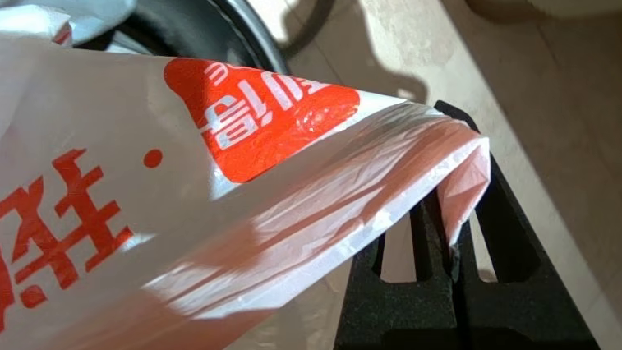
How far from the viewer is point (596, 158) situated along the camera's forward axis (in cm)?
79.3

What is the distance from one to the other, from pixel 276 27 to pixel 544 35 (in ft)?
1.338

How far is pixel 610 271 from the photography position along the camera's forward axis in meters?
0.824

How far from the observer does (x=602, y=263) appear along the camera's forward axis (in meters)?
0.815

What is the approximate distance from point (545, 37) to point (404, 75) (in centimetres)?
25.6

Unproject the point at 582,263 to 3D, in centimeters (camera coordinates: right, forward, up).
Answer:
(42.0, 79.6, -13.8)

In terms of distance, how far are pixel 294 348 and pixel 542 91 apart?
48.6 cm

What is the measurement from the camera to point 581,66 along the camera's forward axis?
765 millimetres

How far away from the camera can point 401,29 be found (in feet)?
2.084

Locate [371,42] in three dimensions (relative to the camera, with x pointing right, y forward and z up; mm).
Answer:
(71, 621, 158)

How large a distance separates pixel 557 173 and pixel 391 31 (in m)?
0.345

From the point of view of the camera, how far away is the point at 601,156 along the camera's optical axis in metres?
0.799

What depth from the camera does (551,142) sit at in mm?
751

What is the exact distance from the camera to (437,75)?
0.662 meters

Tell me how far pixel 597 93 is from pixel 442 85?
304mm

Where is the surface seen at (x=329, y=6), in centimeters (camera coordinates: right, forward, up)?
(2.1, 59.6, 19.0)

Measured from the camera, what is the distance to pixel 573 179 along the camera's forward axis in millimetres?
774
